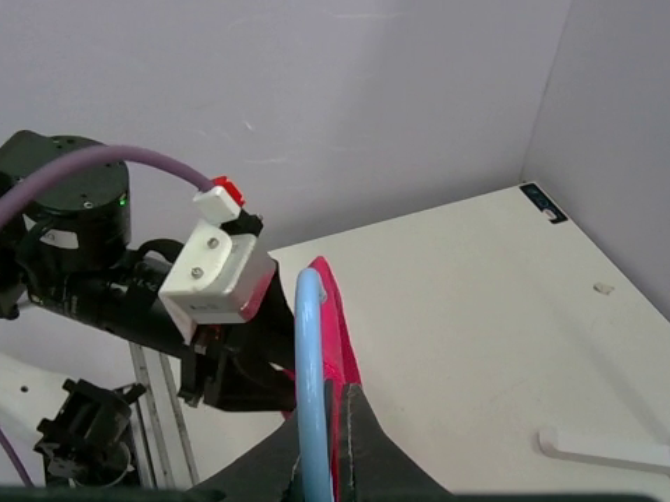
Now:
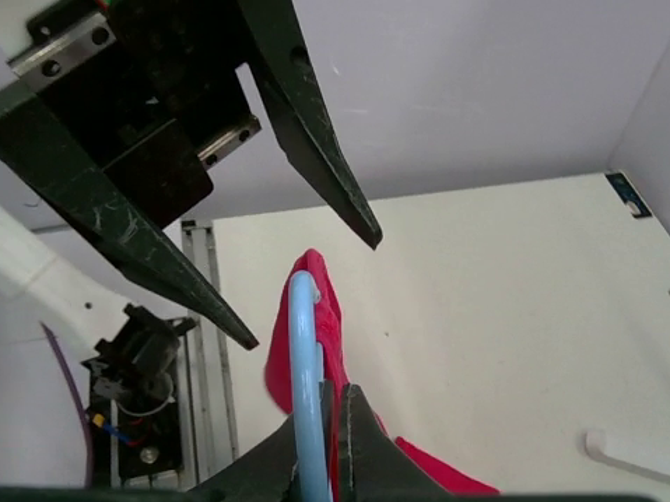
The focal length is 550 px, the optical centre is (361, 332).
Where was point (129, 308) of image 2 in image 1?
[68, 384]
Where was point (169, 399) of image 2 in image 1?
[128, 467]
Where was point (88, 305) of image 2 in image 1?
[24, 388]
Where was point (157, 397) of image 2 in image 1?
[115, 468]
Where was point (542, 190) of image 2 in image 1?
[463, 210]
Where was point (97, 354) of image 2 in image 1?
[41, 435]
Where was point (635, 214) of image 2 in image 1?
[552, 220]
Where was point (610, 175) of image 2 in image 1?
[524, 187]
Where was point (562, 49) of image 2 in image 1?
[459, 79]
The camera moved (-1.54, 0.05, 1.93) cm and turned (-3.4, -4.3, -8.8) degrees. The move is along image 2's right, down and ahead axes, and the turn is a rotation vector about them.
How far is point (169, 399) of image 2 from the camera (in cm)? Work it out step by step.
Match in image 1: (128, 467)
Lens distortion: small
Corrected for the turn = (128, 467) rotated by (3.4, 4.3, 8.8) degrees = (163, 397)
Parallax in x = 163 − 169 = -6 px, too small to triangulate
Estimated depth ≈ 64.5 cm
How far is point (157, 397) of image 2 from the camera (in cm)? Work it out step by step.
Match in image 1: (115, 468)
Lens distortion: small
Corrected for the turn = (115, 468) rotated by (3.4, 4.3, 8.8) degrees = (151, 396)
Parallax in x = 151 − 157 = -6 px, too small to triangulate
Estimated depth ≈ 60.3 cm
